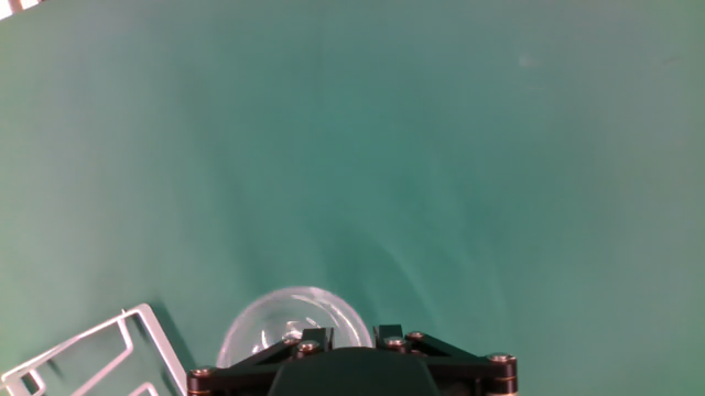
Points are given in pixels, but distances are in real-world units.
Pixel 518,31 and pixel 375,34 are 10.1cm apart.
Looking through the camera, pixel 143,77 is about 37.0cm away.
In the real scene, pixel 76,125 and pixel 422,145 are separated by 26.1cm, point to point.
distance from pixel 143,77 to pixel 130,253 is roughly 13.5cm
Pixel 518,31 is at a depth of 35.1cm.
